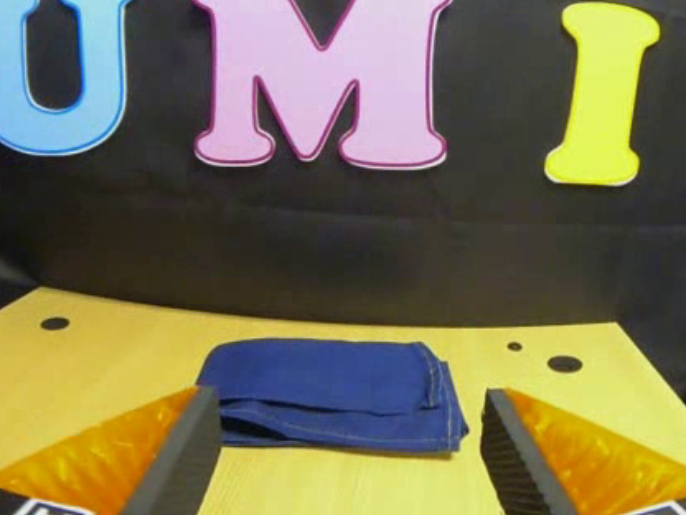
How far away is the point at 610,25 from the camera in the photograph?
0.653 m

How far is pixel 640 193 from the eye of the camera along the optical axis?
29.48 inches

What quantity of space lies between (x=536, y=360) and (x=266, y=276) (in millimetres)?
467

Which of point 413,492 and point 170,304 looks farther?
point 170,304

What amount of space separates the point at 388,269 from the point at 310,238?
0.137 meters

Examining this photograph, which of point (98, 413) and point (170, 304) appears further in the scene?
point (170, 304)

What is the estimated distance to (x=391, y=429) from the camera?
0.610m

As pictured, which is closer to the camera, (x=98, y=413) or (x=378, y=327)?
(x=98, y=413)

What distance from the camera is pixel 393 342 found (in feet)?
2.684

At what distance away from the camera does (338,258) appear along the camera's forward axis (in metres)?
0.841

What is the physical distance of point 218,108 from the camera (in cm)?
72.4

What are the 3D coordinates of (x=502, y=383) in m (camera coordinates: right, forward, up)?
(0.231, 0.741, -0.218)

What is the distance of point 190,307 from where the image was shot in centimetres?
93.7

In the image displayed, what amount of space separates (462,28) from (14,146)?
769 millimetres

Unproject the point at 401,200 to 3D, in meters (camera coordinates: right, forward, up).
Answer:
(0.087, 0.778, 0.095)

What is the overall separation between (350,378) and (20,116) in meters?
0.709

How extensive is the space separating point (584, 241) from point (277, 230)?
49.3cm

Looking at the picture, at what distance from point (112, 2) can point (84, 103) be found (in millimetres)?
186

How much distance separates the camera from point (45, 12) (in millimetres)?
670

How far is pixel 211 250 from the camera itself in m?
0.852

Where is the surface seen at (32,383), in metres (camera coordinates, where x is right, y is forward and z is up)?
(-0.450, 0.665, -0.230)
